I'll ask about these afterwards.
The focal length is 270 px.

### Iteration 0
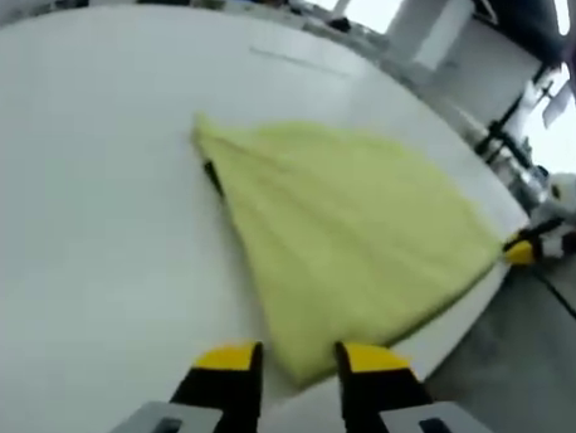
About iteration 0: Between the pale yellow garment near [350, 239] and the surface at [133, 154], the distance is 0.173m.

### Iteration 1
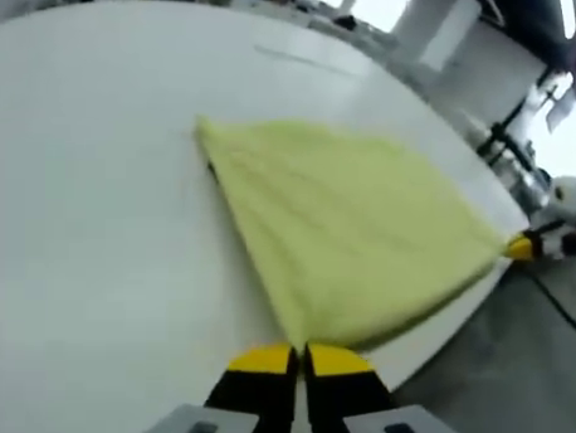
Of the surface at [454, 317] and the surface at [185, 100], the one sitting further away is the surface at [185, 100].
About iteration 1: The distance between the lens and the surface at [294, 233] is 0.175m.
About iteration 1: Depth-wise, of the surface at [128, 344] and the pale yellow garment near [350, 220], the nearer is the surface at [128, 344].
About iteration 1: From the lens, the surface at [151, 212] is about 0.153m away.
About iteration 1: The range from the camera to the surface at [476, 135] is 1.811m.
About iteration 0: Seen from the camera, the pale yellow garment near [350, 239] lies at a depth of 0.186m.
